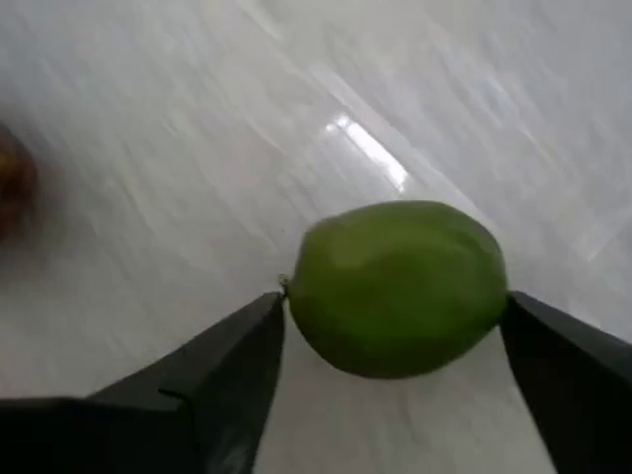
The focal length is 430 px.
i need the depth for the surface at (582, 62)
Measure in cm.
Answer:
I'd estimate 12.0 cm.
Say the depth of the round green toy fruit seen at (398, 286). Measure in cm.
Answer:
Around 9.1 cm.
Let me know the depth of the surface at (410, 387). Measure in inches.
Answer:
The depth is 5.0 in.
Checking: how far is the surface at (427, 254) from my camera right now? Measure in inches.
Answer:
About 3.6 in from the camera.
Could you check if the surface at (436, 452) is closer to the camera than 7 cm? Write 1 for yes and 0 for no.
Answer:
0
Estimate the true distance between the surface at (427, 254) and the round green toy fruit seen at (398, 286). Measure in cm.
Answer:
About 0.9 cm.
